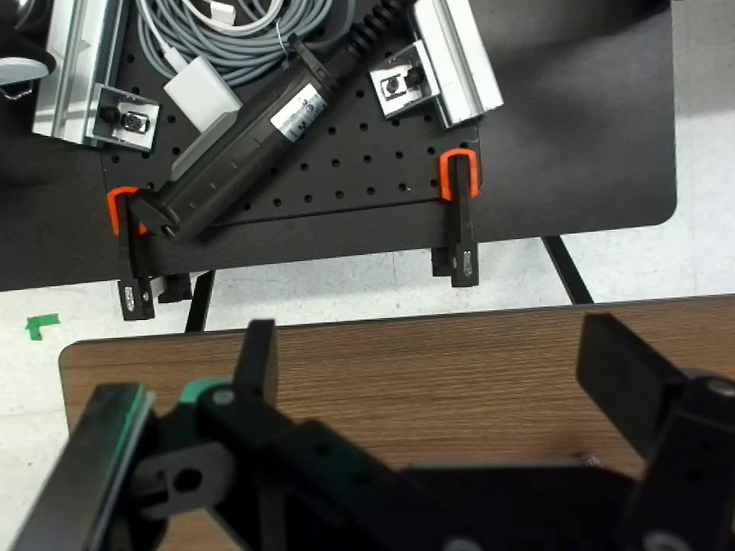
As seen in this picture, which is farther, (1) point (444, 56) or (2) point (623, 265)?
(2) point (623, 265)

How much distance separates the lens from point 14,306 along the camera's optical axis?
4.049 feet

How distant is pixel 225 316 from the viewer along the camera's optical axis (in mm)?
1228

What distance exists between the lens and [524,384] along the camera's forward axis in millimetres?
503

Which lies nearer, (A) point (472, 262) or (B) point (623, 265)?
(A) point (472, 262)

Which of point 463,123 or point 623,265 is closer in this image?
point 463,123

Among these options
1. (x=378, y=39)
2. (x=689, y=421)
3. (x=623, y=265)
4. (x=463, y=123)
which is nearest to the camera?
(x=689, y=421)

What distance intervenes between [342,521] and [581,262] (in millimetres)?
1212

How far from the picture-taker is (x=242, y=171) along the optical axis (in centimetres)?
42.7

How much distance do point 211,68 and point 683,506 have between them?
1.447 ft

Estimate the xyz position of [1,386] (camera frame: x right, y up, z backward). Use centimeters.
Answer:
(-84.9, -25.7, -126.0)

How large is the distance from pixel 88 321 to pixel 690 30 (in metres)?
1.39

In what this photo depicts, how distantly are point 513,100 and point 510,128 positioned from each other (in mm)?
22

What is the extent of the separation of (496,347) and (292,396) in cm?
18.7

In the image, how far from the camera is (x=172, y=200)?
421 millimetres

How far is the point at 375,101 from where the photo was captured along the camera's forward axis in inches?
18.00

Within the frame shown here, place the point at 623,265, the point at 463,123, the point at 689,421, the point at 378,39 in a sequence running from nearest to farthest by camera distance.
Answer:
the point at 689,421, the point at 378,39, the point at 463,123, the point at 623,265

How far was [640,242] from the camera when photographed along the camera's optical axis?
3.913 ft

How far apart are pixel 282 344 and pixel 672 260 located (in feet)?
3.27

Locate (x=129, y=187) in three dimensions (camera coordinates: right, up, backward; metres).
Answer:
(-0.192, 0.071, -0.444)

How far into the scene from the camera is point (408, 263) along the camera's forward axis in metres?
1.21

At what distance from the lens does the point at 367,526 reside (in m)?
0.07

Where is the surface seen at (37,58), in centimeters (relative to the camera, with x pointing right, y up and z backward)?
(-22.9, 15.1, -37.9)
